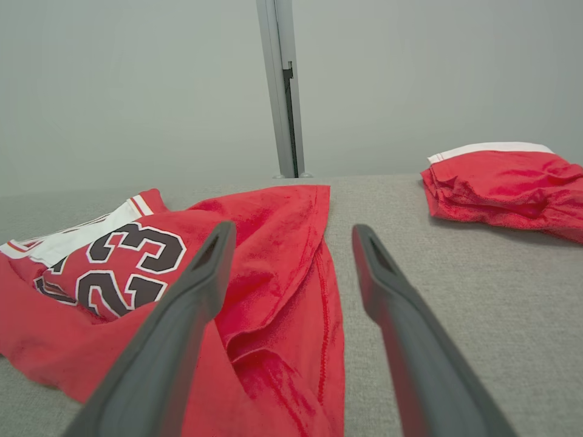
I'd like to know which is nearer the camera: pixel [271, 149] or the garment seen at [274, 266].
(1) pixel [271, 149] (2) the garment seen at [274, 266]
2
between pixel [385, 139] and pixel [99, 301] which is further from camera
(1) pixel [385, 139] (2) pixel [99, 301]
1
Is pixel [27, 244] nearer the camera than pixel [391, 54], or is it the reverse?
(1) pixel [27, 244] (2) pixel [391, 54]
1
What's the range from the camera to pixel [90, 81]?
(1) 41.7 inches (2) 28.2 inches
2
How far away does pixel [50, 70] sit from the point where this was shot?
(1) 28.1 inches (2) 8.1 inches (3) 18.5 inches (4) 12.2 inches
1
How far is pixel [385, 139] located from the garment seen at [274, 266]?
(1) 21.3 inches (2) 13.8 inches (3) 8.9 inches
1
